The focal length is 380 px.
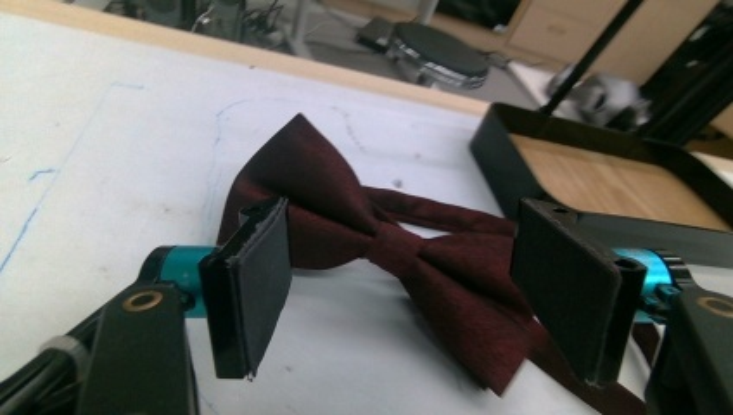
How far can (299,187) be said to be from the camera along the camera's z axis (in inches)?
5.33

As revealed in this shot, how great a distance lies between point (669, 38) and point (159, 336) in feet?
11.950

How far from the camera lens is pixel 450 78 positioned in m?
0.997

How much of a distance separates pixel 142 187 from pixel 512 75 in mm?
2676

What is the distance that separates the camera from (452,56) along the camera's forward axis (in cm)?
105.2

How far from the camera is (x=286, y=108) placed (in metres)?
0.218

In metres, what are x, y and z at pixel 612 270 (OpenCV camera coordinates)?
(0.042, 0.011, 0.064)

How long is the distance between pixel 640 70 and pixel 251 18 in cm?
286.3

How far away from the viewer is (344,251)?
0.133 m

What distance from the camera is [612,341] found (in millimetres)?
66

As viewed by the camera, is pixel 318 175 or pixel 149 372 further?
pixel 318 175

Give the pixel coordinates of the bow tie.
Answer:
(407, 260)

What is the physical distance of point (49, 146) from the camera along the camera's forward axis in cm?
14.9

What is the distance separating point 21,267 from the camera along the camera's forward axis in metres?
0.114

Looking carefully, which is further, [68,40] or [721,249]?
[721,249]

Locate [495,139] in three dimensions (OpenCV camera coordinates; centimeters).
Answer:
(7.7, -4.1, 22.4)

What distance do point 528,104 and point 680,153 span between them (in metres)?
2.075

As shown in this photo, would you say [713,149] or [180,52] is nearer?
[180,52]
